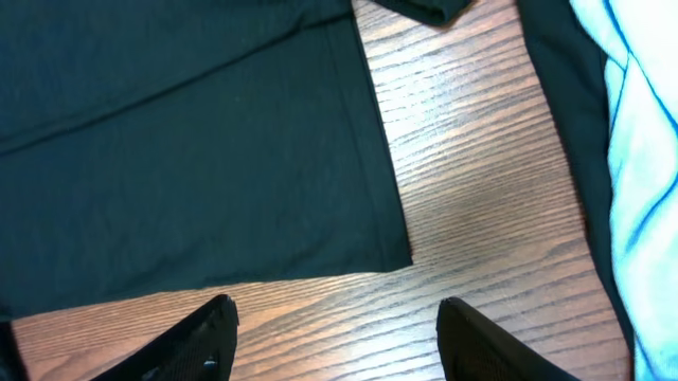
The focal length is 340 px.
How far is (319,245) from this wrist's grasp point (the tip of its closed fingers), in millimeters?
147

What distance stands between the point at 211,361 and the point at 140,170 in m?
0.24

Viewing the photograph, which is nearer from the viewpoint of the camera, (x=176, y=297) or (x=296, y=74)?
(x=296, y=74)

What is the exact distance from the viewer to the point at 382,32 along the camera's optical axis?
217 millimetres

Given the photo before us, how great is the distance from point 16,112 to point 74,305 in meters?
0.18

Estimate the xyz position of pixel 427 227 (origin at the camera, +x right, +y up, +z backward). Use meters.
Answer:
(0.059, -0.025, -0.223)

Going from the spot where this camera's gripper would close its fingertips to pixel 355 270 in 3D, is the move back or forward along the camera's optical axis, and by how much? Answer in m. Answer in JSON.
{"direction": "forward", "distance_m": 0.142}

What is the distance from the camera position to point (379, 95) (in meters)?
0.22

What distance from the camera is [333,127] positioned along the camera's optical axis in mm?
231

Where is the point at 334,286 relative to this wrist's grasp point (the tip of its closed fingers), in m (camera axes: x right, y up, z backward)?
(-0.001, -0.034, -0.149)

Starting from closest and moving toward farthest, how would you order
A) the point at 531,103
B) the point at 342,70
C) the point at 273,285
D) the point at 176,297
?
the point at 531,103, the point at 342,70, the point at 273,285, the point at 176,297

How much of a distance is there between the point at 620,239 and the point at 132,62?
34.4 cm

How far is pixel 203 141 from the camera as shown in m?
0.26

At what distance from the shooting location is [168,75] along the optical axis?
10.13 inches

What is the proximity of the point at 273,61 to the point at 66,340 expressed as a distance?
0.32m

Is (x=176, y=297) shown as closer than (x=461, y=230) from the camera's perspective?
No

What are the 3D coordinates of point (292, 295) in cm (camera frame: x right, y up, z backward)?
(-3.2, -7.9, -25.2)

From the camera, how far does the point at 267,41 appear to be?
9.25 inches

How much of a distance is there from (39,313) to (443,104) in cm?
39.6

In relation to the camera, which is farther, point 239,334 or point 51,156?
point 51,156

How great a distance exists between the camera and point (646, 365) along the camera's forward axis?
0.628 feet

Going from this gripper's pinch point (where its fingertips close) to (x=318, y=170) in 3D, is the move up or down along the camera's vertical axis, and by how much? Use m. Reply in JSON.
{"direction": "up", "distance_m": 0.047}

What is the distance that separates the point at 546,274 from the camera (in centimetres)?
20.8

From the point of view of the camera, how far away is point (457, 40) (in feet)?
0.68

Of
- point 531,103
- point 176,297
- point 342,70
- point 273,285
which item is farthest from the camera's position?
point 176,297

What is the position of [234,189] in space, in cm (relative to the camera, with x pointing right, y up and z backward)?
(-7.5, -0.1, -25.4)

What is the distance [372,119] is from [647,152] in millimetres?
147
